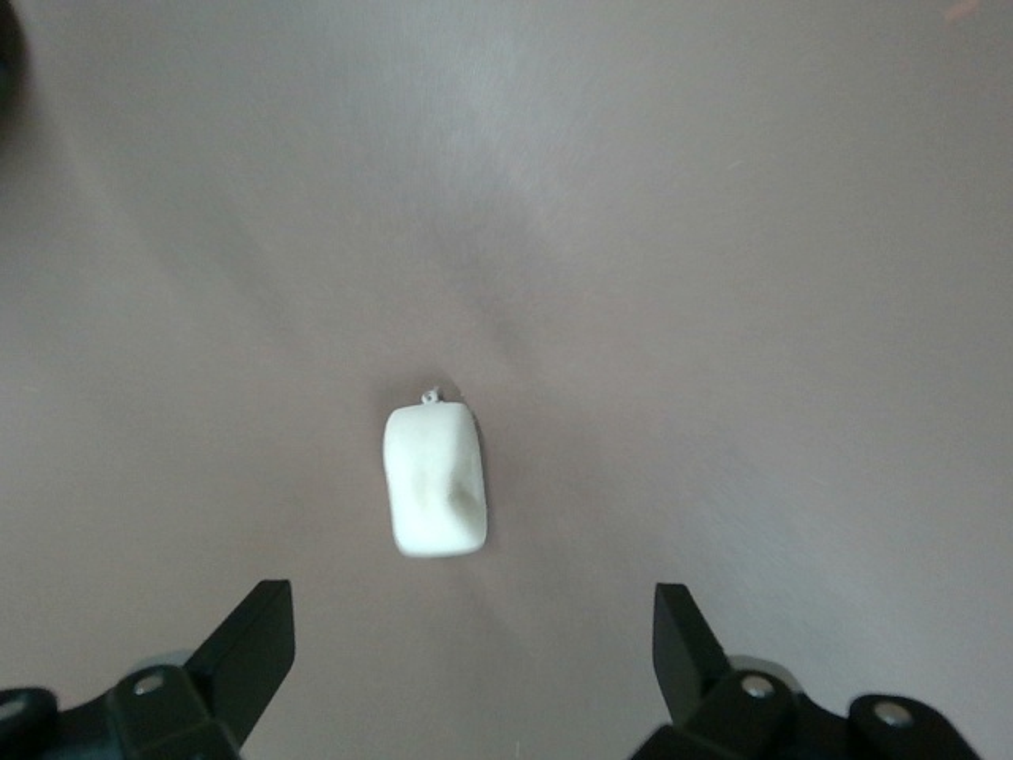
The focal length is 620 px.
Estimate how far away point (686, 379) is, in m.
0.265
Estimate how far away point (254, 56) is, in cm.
25.9
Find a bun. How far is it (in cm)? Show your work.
Location: (436, 480)
Edge pixels: (427, 392), (441, 556)
Size in the image = √((441 − 427)² + (556 − 392)²) = 165 px
Physical size ≈ 7.1 cm
Depth = focal length × physical size / size in the image = 620 × 7.1 / 165 = 26.7 cm
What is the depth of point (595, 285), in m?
0.262
